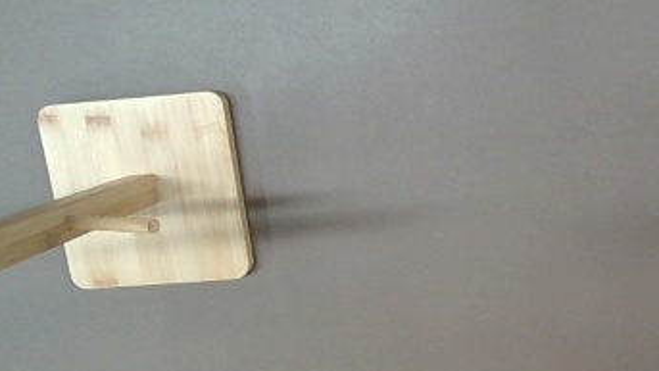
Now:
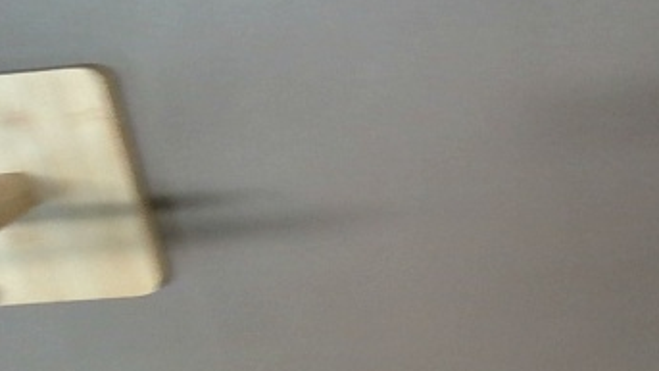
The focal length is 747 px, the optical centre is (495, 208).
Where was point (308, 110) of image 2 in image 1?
[378, 128]
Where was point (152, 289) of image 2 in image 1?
[243, 274]
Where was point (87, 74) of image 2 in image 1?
[211, 96]
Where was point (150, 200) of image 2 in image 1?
[248, 200]
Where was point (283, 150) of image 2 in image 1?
[357, 160]
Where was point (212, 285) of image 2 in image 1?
[290, 274]
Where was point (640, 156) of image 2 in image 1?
[639, 167]
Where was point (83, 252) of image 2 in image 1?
[190, 242]
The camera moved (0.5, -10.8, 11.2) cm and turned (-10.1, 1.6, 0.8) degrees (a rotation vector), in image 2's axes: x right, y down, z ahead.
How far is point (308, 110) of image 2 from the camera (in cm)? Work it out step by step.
Match in image 1: (378, 128)
Lens distortion: small
With the camera's turn undone = (378, 128) rotated by (10.1, -1.6, -0.8) degrees = (350, -8)
Parallax in y = -8 − 110 = -118 px
Pixels from centre = -8 − 208 = -216 px
Depth = (focal length × move down − pixels from centre × move ahead) ÷ parallax = (747 × (-10.8) − (-216) × 11.2) ÷ (-118) = (-8067.6 − (-2419.2)) ÷ (-118) = -5648.4 ÷ (-118) = 47.9 cm
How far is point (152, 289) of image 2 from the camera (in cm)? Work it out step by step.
Match in image 1: (243, 274)
Lens distortion: small
With the camera's turn undone = (243, 274) rotated by (10.1, -1.6, -0.8) degrees = (220, 146)
Parallax in y = 146 − 289 = -143 px
Pixels from centre = 146 − 208 = -62 px
Depth = (focal length × move down − pixels from centre × move ahead) ÷ parallax = (747 × (-10.8) − (-62) × 11.2) ÷ (-143) = (-8067.6 − (-694.4)) ÷ (-143) = -7373.2 ÷ (-143) = 51.6 cm
